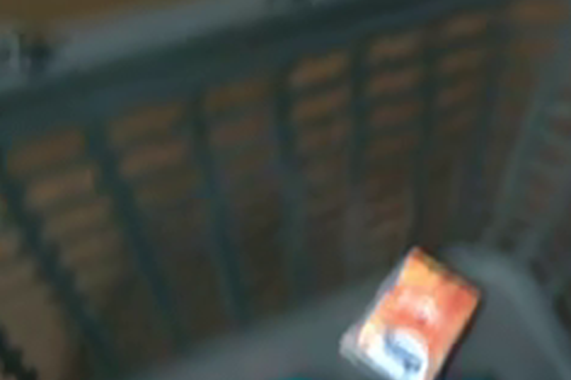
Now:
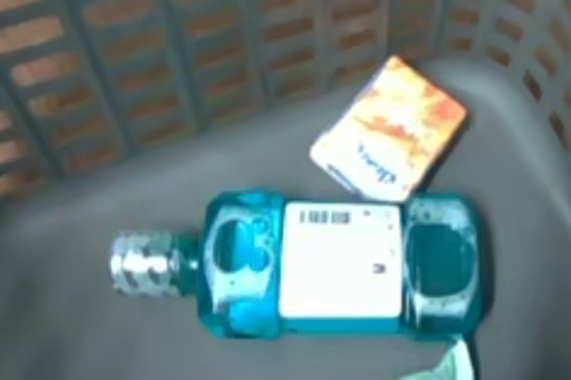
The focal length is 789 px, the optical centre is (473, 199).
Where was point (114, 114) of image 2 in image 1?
[169, 323]
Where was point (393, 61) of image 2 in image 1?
[413, 252]
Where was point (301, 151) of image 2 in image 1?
[333, 342]
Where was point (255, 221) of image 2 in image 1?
out of view
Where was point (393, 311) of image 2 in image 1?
out of view
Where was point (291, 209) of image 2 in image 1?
out of view
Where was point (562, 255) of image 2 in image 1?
out of view
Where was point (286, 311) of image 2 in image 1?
out of view
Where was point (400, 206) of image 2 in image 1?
out of view
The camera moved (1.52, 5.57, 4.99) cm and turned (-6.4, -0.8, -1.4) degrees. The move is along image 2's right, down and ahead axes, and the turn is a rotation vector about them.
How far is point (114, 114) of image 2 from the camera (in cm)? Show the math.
In image 1: (169, 323)
Lens distortion: small
Without the rotation = (169, 323) rotated by (6.4, 0.8, 1.4) degrees = (183, 226)
Shift in y = 226 − 114 = 112 px
Pixels from centre = 226 − 199 = 27 px
Depth = (focal length × move down − pixels from centre × move ahead) ÷ shift = (789 × 5.57 − 27 × 4.99) ÷ 112 = (4394.73 − 134.73) ÷ 112 = 4260 ÷ 112 = 38.0 cm
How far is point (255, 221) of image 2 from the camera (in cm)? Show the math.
In image 1: out of view, so can't triangulate
Depth ≈ 38.0 cm
